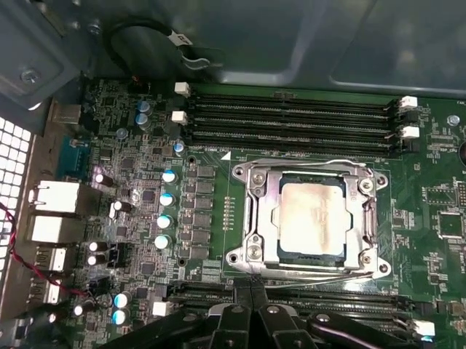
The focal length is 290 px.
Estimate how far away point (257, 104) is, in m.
0.20
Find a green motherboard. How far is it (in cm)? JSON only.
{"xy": [421, 206], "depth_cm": 18.7}
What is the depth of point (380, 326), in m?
0.17
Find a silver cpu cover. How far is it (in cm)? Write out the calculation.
Position in the image: (309, 227)
Endpoints: (308, 279), (310, 162)
Span in pixels = sqrt((310 - 308)**2 + (279 - 162)**2) = 117 px
Real span ~ 7.4 cm
Depth = focal length * real span / span in pixels = 290 * 7.4 / 117 = 18.3 cm
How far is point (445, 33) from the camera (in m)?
0.14
